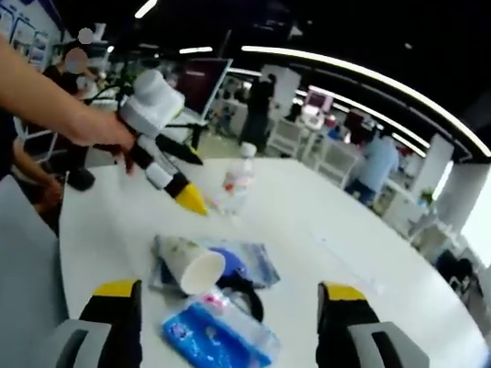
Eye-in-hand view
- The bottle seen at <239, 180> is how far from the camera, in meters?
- 0.426 meters
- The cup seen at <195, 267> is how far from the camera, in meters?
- 0.241 meters
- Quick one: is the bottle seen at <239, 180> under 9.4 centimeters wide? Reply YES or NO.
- YES
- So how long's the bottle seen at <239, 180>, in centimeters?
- 17.7 centimeters
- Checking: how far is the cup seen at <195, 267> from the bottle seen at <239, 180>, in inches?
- 9.3 inches
